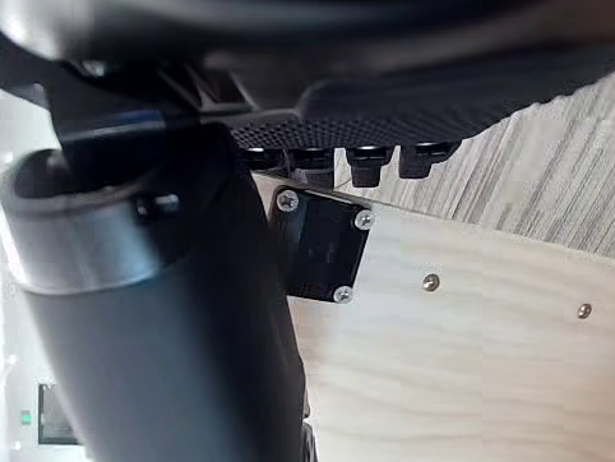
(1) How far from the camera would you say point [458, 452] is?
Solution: 21.6 cm.
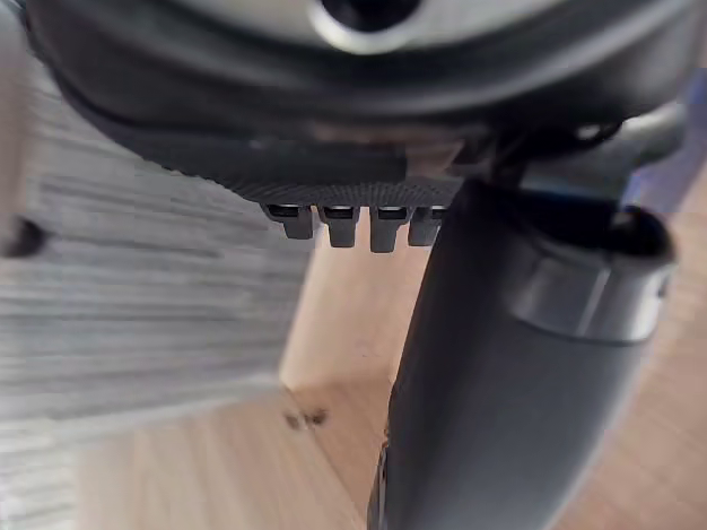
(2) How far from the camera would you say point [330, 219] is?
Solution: 13.6 cm.
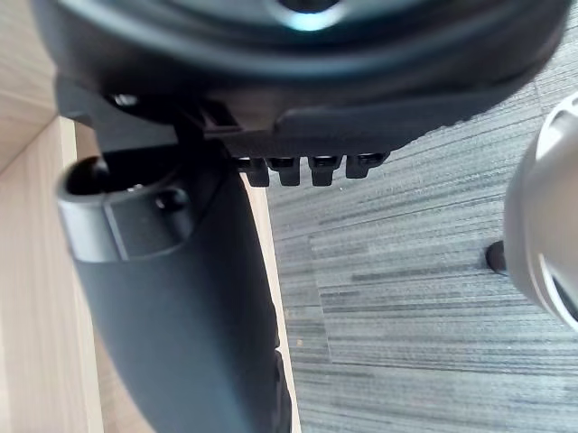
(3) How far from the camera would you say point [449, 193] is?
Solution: 54.8 cm.
